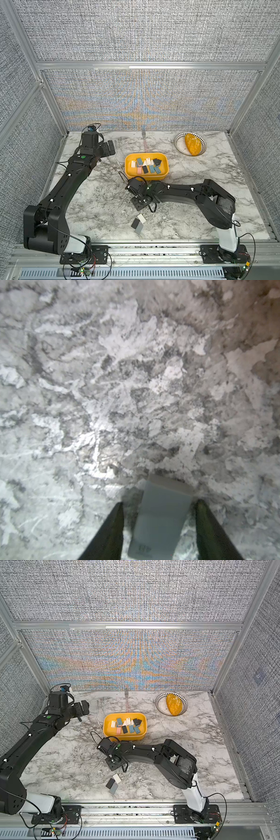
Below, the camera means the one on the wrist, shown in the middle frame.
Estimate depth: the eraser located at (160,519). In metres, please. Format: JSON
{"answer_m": 0.086}
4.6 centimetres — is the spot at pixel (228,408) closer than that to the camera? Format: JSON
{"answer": false}
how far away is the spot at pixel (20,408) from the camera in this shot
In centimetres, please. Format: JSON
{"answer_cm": 10.2}
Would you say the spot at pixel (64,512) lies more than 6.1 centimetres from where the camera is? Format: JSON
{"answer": true}
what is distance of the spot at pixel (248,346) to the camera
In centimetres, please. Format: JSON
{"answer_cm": 7.9}
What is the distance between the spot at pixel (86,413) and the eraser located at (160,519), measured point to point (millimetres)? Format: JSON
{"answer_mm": 66}
